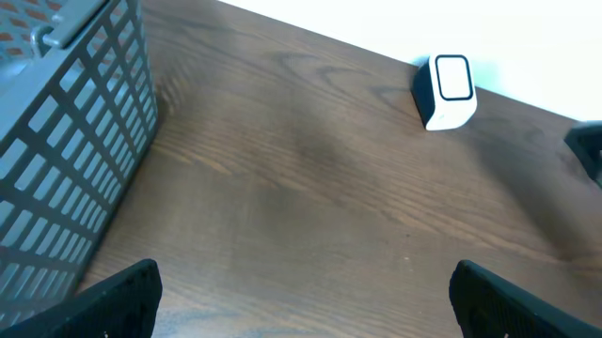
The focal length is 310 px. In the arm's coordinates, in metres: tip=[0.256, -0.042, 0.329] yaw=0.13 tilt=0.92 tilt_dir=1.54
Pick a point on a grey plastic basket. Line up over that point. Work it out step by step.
Grey plastic basket: at (78, 102)
Going straight down, the gripper lands at: (244, 304)
Offset right in the image ≈ -0.154 m
Offset up in the image ≈ 0.137 m
Image right, in the arm's axes = (cos(yaw), sin(yaw)) = (cos(0.13), sin(0.13)) = (0.992, 0.130)
Image up, in the arm's axes = (-sin(yaw), cos(yaw)) = (-0.130, 0.992)
Move = offset right * image right + offset up * image up = -0.154 * (0.992, 0.130) + 0.137 * (-0.130, 0.992) = (-0.171, 0.116) m
New position = tip + move = (0.256, -0.042) + (-0.171, 0.116) = (0.085, 0.074) m
Distance to move = sqrt((-0.171)^2 + 0.116^2) = 0.207 m
Lined up to begin with (within 0.02 m)? 0.207 >= 0.02, so no
